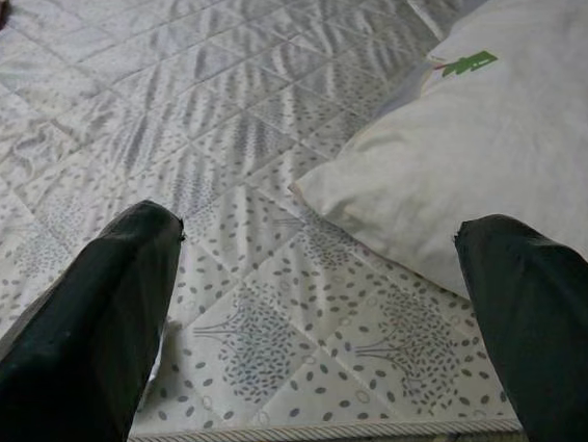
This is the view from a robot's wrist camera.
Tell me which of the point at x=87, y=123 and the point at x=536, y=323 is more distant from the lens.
the point at x=87, y=123
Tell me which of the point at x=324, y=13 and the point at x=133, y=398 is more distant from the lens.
the point at x=324, y=13
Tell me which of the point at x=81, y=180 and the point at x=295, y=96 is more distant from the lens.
the point at x=295, y=96
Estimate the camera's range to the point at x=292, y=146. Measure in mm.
550mm from the camera.
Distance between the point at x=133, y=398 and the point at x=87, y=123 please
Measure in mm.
roughly 589mm
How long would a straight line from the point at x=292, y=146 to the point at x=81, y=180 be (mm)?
Around 264mm.
